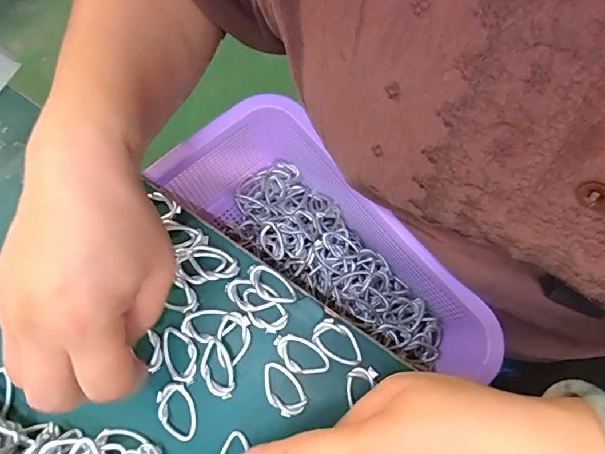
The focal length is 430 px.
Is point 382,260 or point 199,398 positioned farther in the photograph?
point 382,260

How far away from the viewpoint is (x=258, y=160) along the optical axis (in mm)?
381

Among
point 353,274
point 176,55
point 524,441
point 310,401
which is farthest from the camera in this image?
point 353,274

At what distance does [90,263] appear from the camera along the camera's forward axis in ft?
0.591

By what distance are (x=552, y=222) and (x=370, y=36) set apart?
111 mm

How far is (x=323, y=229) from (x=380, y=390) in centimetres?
15.5

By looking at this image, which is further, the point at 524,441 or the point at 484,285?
the point at 484,285

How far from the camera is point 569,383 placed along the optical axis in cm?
20.9

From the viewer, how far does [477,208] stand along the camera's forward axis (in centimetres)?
19.9

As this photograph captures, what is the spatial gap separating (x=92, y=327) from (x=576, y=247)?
208 millimetres

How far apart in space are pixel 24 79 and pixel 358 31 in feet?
3.835

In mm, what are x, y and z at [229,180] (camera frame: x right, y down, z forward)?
(-63, -40, 375)

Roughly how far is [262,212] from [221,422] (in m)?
0.170

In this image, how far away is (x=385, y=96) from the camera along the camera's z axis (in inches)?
7.46

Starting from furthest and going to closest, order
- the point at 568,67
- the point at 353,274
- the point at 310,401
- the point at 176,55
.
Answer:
the point at 353,274, the point at 176,55, the point at 310,401, the point at 568,67

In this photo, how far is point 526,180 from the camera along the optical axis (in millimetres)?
182

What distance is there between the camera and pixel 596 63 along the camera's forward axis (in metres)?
0.153

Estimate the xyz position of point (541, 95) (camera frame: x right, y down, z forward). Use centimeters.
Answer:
(9.2, -5.0, 16.5)

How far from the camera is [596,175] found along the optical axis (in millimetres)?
169

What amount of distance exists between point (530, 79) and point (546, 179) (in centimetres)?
4.2

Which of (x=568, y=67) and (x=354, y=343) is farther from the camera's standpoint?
(x=354, y=343)

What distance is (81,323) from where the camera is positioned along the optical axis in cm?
17.7

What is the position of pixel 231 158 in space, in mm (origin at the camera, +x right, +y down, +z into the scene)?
(-59, -57, 357)
